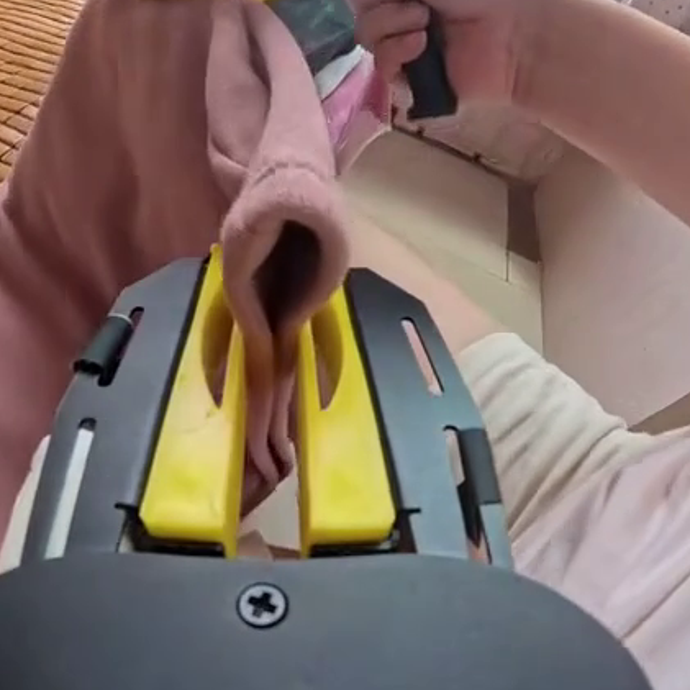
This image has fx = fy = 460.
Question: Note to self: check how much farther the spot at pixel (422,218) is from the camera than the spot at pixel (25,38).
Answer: Looks like 910mm.

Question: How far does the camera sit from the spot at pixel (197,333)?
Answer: Looks like 89mm.

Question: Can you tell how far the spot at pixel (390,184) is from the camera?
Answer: That's 1399mm.

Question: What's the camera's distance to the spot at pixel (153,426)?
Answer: 73mm or so.

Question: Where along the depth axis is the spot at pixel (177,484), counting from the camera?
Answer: That's 68mm.

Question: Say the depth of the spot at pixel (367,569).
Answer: Looks like 58mm.

